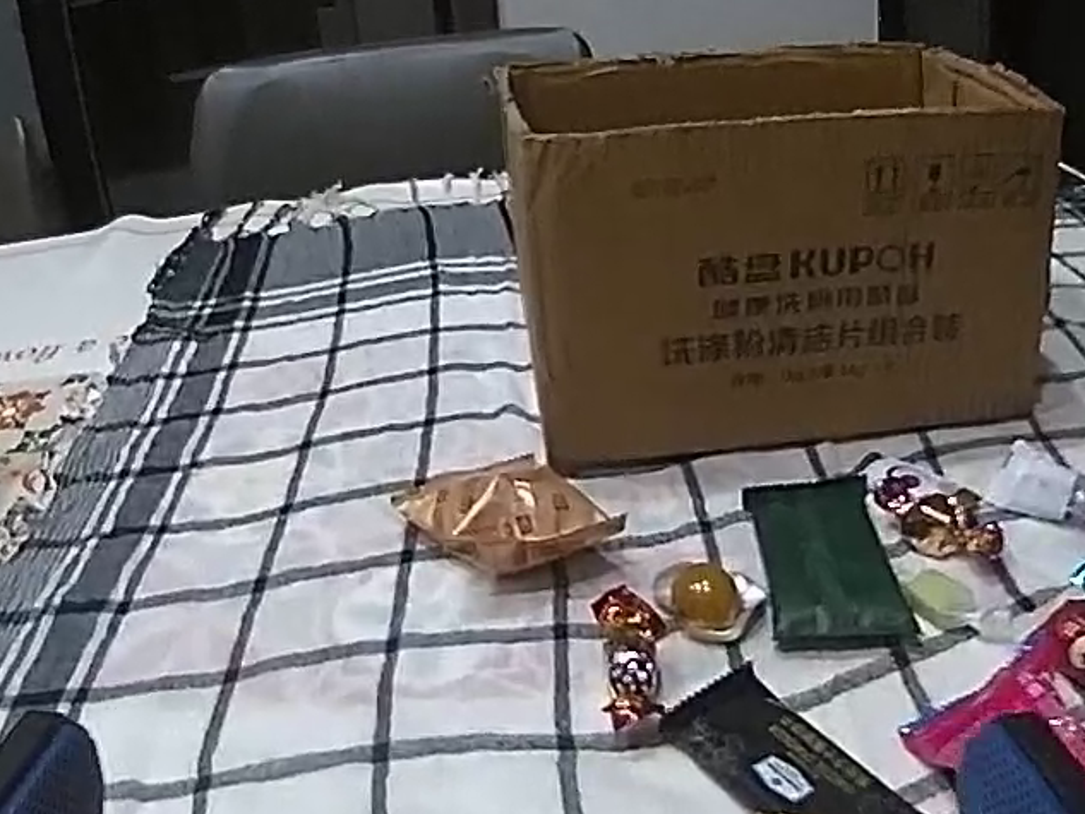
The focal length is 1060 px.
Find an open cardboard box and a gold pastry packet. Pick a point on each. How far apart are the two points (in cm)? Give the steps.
Open cardboard box: pixel (782, 269), depth ~ 41.9 cm
Gold pastry packet: pixel (518, 516), depth ~ 39.1 cm
Offset across the image ~ 14.5 cm
Depth offset = 41.9 - 39.1 = 2.8 cm
Straight-line distance = sqrt(offset across the image**2 + depth offset**2) = sqrt(14.5**2 + 2.8**2) = 14.8 cm
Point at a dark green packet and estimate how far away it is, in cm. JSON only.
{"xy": [820, 568], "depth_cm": 38.0}
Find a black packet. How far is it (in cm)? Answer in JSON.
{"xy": [801, 780], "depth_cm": 29.5}
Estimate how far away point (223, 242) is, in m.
0.794
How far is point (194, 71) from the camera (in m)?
3.380
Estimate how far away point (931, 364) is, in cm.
44.7
